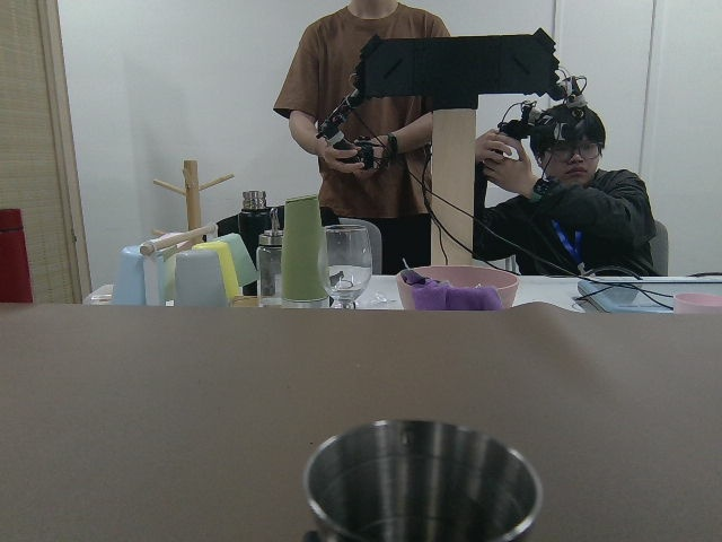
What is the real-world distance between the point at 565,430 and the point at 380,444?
268 millimetres

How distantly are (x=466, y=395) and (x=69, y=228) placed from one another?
1802 mm

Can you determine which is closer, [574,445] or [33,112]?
[574,445]

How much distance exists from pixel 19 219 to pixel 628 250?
1.430 metres

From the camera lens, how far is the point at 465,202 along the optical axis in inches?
47.11

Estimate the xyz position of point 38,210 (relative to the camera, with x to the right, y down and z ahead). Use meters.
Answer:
(-1.037, -0.204, 1.681)

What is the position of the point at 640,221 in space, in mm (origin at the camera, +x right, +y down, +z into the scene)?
(768, -144, 1446)

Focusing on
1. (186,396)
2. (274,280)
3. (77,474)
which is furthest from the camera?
(274,280)

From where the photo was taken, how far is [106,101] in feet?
8.201

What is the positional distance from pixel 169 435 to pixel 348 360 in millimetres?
174

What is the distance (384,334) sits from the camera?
0.554 metres

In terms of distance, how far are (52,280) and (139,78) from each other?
3.915 ft

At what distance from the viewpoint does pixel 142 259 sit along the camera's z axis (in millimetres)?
733

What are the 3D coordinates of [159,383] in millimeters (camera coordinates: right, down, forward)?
(-170, 92, 440)

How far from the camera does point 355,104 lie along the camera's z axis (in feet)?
4.142

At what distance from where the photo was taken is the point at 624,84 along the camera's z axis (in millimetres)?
2356

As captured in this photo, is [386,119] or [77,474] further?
[386,119]

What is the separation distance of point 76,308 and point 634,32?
253.2 cm

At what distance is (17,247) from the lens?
2.390ft

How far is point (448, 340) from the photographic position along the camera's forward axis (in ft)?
1.744

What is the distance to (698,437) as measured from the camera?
1.129ft

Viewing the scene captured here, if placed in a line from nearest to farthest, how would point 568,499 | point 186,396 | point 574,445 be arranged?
point 568,499 → point 574,445 → point 186,396

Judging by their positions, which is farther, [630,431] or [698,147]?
[698,147]
